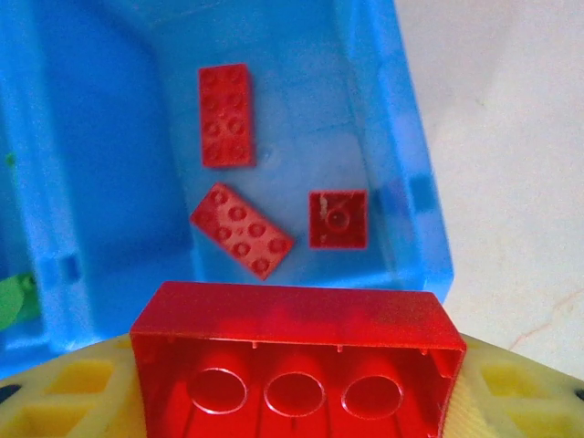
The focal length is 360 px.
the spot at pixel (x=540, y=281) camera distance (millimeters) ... 223
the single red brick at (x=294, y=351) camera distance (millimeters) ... 73
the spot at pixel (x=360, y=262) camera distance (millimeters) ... 235
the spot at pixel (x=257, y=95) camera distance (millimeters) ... 243
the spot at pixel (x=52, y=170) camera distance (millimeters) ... 146
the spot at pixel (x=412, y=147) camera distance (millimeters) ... 126
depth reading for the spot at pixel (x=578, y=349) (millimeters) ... 221
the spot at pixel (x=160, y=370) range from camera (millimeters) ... 72
